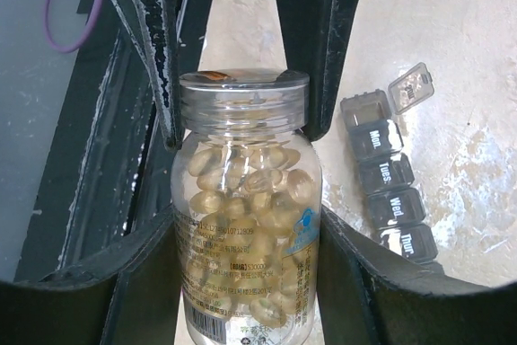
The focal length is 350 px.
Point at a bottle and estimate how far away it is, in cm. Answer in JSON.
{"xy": [247, 182], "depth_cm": 9.9}
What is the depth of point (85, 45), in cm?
40.1
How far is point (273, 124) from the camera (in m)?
0.10
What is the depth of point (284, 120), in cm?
9.8
